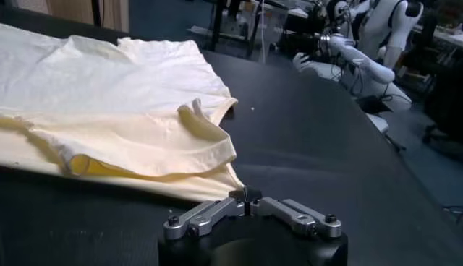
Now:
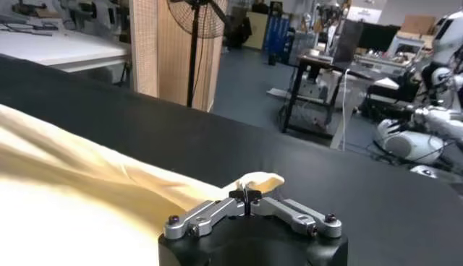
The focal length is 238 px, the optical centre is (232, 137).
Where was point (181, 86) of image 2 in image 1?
[85, 21]
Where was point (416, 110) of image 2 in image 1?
[321, 37]
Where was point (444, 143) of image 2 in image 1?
[342, 71]
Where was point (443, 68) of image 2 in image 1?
[343, 1]
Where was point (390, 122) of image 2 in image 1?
[302, 54]
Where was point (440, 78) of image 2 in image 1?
[340, 10]
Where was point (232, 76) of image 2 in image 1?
[146, 12]
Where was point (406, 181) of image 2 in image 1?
[309, 80]
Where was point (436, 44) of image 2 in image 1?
out of view
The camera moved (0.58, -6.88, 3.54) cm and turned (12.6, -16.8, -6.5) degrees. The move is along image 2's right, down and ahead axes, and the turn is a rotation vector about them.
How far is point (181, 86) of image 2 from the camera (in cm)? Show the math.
In image 1: (85, 21)
Lens distortion: small
With the camera's turn undone = (85, 21) rotated by (-12.6, 16.8, 6.5) degrees = (184, 80)
Shift in y = 80 - 86 = -6 px, too small to triangulate
Estimated depth ≈ 198.4 cm
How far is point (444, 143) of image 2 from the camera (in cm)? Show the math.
In image 1: (342, 71)
Lens distortion: small
With the camera's turn undone = (342, 71) rotated by (-12.6, 16.8, 6.5) degrees = (443, 137)
Shift in y = 137 - 143 = -6 px, too small to triangulate
Estimated depth ≈ 218.5 cm
